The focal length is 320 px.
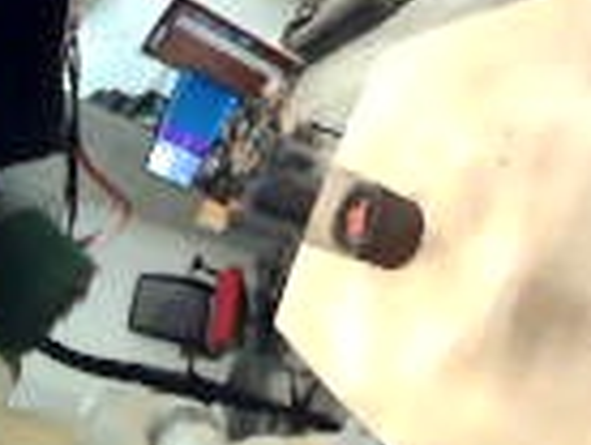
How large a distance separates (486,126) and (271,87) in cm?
122.4

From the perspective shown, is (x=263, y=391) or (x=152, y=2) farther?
(x=152, y=2)

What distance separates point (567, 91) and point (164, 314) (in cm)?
235.8

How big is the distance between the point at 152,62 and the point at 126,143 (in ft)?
4.336

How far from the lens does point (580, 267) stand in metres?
0.226

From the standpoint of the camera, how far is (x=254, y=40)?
12.946 feet

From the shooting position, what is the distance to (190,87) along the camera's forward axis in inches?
71.71

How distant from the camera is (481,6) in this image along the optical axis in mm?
1462

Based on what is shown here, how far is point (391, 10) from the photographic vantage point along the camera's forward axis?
2.530 metres

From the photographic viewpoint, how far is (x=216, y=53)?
151.64 inches

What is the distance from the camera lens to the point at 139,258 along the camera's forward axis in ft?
8.156

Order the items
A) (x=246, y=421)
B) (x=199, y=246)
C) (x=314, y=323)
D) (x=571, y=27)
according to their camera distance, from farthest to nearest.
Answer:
(x=199, y=246) > (x=246, y=421) > (x=314, y=323) > (x=571, y=27)

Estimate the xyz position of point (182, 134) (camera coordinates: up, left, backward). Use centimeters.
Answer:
(51.5, 71.4, -198.3)

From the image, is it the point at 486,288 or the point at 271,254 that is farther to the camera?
the point at 271,254

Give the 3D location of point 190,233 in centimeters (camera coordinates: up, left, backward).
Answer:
(-9.4, 91.9, -289.0)

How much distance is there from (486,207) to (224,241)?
276.2 centimetres

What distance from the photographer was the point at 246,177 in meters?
0.387

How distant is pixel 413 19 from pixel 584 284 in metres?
2.599

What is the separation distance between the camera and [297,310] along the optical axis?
0.723 metres

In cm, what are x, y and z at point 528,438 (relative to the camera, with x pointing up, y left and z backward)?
(-22.4, -20.7, -22.2)

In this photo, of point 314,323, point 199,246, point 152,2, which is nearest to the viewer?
point 314,323

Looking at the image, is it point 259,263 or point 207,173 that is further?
point 259,263

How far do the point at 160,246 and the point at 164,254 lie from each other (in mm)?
83
